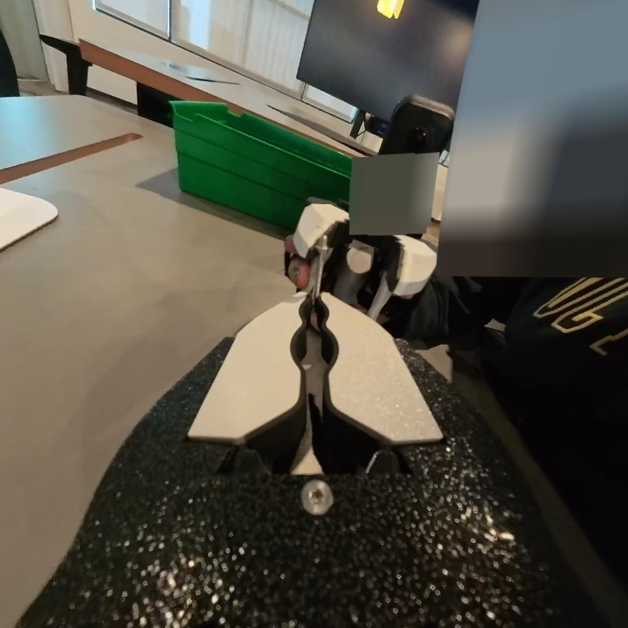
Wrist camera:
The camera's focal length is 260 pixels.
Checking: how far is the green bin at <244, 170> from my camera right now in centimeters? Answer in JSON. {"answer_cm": 35.1}
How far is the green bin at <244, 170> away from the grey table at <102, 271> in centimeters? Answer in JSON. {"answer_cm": 22.2}
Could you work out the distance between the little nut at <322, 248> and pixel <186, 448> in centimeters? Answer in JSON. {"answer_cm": 8.9}
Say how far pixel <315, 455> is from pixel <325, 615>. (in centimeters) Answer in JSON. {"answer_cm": 13.4}
